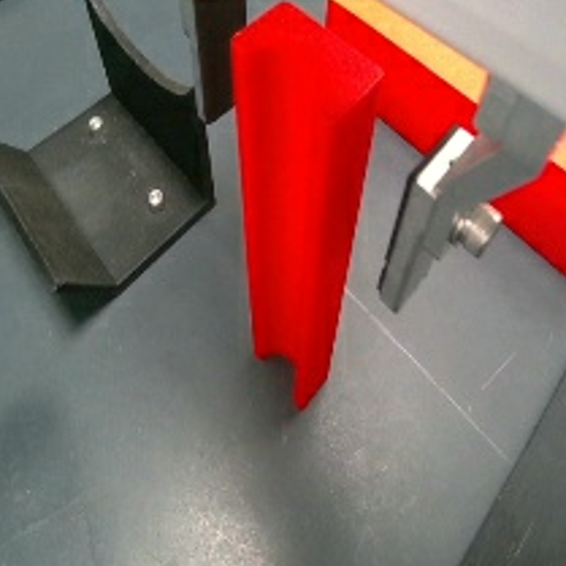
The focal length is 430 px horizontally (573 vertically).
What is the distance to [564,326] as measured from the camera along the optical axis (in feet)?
0.838

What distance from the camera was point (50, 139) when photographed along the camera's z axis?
11.85 inches

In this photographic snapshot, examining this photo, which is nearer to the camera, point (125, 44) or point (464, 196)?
point (464, 196)

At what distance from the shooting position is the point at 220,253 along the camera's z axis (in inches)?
10.73

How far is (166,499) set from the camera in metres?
0.211

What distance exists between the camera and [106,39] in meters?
0.278

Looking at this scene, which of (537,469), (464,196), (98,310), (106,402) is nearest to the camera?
(464,196)

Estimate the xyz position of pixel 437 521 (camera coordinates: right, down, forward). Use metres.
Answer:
(0.075, 0.087, 0.210)

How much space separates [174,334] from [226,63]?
5.66 inches

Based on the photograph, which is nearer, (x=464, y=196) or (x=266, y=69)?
(x=464, y=196)

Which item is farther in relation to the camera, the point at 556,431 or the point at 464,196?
the point at 556,431

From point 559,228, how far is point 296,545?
20.7 centimetres

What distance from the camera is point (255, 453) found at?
22.1cm

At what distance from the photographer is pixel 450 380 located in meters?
0.240

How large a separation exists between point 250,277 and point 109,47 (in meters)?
0.180

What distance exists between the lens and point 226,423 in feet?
0.745

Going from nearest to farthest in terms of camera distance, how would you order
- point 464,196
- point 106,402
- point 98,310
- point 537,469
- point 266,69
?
point 464,196 → point 266,69 → point 537,469 → point 106,402 → point 98,310

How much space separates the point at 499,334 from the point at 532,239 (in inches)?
2.34

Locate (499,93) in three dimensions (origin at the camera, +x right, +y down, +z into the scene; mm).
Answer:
(45, -30, 87)

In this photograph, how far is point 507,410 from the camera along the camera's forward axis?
0.234 metres

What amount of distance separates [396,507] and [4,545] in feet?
0.622

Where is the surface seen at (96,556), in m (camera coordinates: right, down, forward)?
(-0.088, 0.097, 0.200)

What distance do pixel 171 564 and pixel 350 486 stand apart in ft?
0.296
